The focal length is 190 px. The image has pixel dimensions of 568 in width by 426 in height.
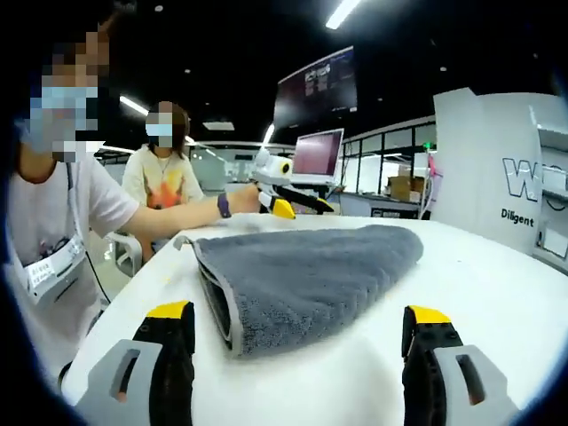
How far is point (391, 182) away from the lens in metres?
3.058

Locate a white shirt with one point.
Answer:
[44, 230]

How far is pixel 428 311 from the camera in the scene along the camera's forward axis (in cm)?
7.9

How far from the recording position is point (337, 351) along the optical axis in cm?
12.3

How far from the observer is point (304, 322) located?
12.2cm

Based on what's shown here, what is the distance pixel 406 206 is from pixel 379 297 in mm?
2448

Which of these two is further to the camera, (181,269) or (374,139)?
(374,139)

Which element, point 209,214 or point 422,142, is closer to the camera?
point 209,214

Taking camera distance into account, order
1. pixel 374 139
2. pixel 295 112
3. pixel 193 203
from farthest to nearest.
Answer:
1. pixel 374 139
2. pixel 295 112
3. pixel 193 203

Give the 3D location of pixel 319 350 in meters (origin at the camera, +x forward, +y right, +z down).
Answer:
(0.124, 0.021, 0.102)

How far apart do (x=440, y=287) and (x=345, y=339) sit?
0.195 metres

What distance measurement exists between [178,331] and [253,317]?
5.3cm

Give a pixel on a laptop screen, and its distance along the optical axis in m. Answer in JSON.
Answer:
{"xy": [319, 155], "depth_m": 0.829}

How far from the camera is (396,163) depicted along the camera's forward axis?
350.1 centimetres

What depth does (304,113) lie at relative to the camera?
0.791 meters

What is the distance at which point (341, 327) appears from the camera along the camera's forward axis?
151 mm

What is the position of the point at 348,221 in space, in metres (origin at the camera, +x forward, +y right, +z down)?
(0.661, 0.196, 0.000)

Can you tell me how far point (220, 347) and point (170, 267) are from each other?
0.525 feet

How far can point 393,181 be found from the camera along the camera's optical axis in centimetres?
301.6
